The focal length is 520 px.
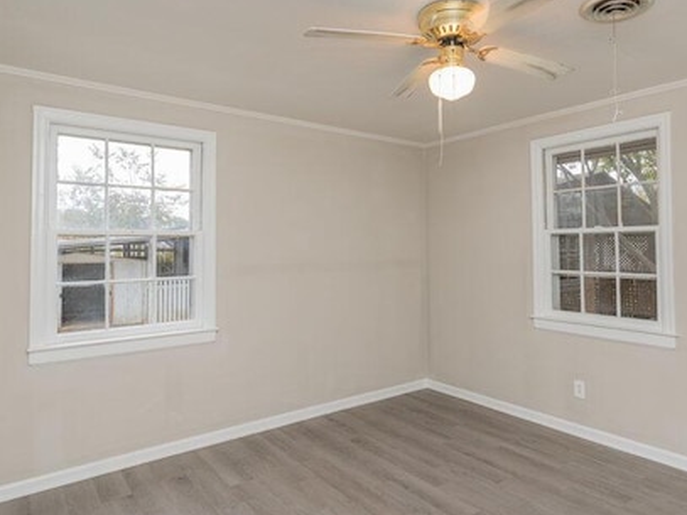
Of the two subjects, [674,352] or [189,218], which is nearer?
[674,352]

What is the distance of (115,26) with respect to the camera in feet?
8.47

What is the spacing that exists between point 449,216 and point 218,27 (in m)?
2.92

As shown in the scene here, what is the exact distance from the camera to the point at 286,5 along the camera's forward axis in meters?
2.28

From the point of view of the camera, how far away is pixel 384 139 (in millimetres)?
4820

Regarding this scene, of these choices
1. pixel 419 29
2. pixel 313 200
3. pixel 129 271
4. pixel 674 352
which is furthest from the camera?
pixel 313 200

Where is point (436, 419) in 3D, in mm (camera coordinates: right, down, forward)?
(785, 1341, 4239)

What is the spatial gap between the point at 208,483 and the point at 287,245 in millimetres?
1821

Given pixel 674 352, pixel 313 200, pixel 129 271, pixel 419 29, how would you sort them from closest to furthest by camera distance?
pixel 419 29 < pixel 674 352 < pixel 129 271 < pixel 313 200

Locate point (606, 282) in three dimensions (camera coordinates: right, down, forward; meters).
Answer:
(1.96, 0.19, 3.63)

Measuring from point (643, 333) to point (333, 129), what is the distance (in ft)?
9.62

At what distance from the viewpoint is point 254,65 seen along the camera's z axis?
3.02 metres

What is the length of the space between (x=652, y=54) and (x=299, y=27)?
190 cm

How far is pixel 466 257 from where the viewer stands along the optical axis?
469 cm

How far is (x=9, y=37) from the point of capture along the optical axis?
2.80 m

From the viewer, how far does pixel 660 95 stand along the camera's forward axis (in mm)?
3157

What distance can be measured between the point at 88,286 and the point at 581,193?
3537 mm

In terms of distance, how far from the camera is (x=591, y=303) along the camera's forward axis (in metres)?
3.74

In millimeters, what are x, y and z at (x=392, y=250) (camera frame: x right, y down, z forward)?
(488, -67, 4918)

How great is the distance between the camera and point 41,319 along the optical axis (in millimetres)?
3369

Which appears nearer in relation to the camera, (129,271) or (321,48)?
(321,48)

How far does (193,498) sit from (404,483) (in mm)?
1235

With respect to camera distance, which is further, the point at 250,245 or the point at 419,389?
the point at 419,389
